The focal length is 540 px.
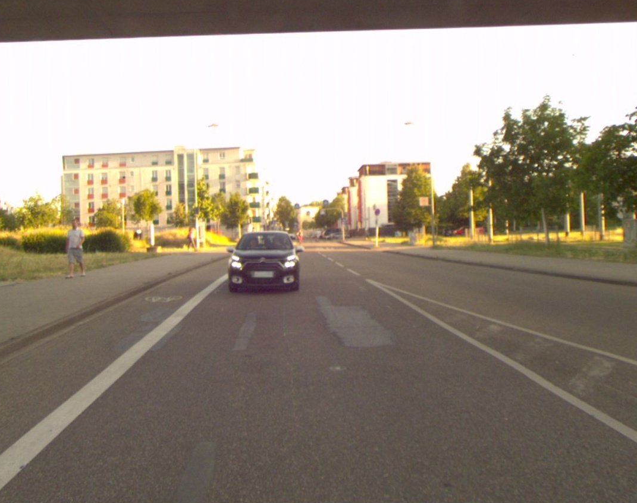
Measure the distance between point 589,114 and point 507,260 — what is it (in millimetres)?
9952

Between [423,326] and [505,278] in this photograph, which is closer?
[423,326]

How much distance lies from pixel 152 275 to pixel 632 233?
2189 cm

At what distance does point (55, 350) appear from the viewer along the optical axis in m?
7.45

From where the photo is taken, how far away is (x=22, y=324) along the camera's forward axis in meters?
8.85

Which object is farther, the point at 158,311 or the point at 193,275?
the point at 193,275

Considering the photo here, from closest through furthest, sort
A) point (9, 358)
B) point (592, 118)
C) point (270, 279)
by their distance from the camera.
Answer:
point (9, 358) < point (270, 279) < point (592, 118)

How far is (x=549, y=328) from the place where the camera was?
877 cm

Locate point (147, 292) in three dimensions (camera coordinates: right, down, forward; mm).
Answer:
(-4368, 1029, 13520)

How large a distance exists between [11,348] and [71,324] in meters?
1.67

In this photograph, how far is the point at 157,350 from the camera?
740 centimetres

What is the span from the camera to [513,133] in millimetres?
28413

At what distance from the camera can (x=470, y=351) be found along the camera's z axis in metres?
7.17

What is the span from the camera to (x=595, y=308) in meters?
10.9

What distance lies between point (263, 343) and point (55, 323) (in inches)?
149

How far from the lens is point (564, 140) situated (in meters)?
26.5

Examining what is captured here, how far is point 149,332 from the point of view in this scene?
867 cm

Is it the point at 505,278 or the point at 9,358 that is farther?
the point at 505,278

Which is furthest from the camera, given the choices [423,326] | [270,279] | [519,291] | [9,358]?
[519,291]

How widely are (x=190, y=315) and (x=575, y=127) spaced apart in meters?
24.9

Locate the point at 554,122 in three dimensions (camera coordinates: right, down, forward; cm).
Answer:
(1115, -618, 2625)

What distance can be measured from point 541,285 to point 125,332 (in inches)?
440

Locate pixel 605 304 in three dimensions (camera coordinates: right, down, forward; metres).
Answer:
(5.87, 1.08, 11.53)
